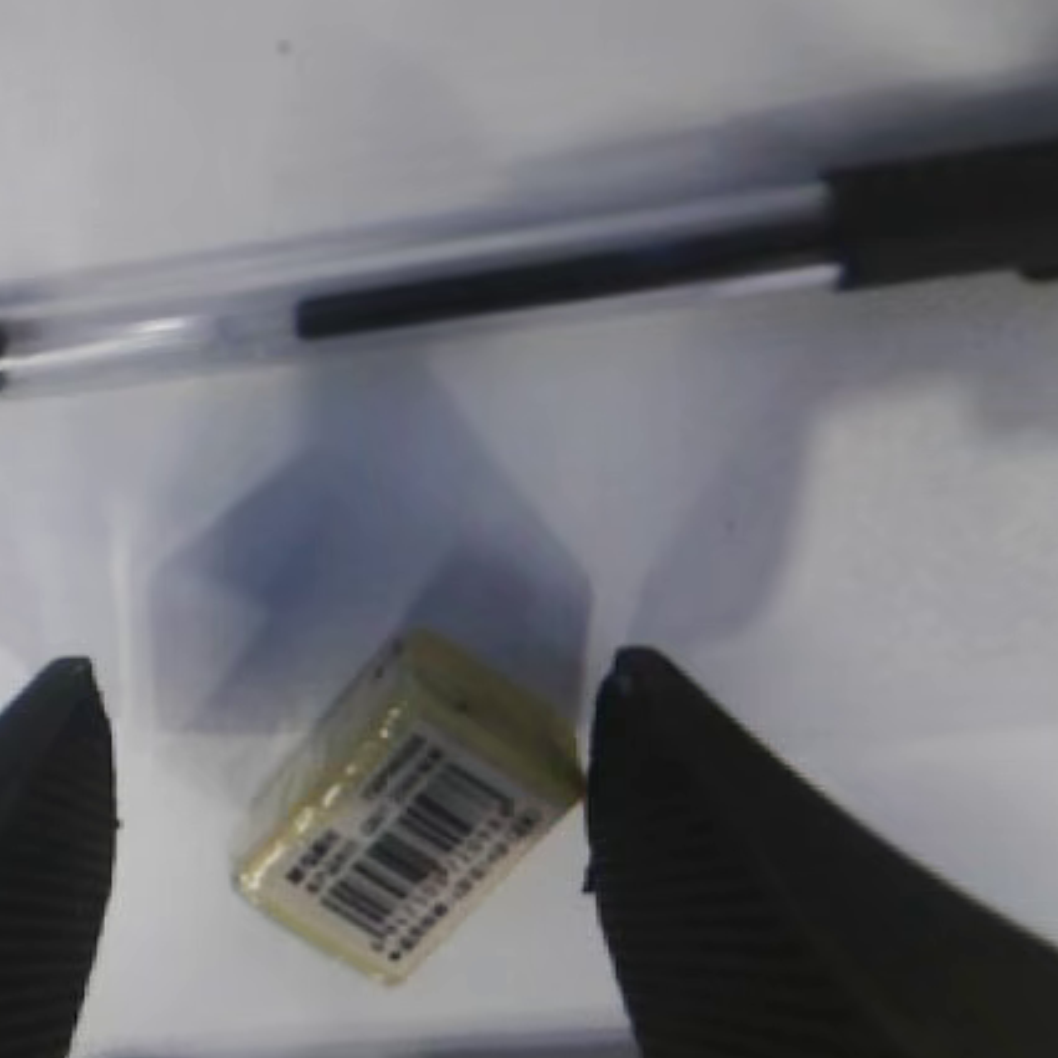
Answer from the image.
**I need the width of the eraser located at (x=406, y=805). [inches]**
About 1 inch, judging by the image.

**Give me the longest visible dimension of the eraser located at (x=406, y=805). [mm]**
35 millimeters, roughly.

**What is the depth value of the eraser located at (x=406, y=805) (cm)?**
Around 12 centimeters.

